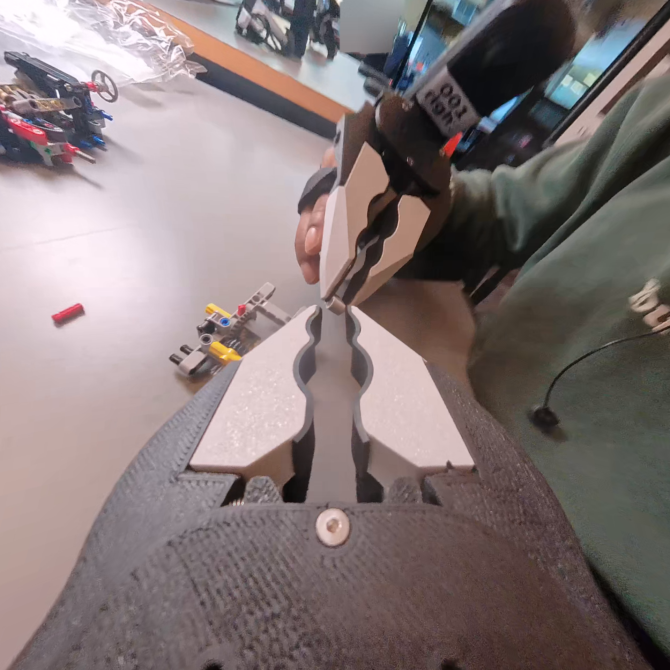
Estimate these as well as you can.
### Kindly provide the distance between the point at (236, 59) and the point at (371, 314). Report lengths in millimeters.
547 millimeters

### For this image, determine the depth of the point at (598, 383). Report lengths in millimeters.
195 millimeters

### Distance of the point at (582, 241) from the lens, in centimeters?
23.4 centimeters

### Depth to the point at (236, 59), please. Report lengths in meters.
0.489 meters

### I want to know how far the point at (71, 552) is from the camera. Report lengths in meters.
0.111 meters

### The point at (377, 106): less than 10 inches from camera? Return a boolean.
true

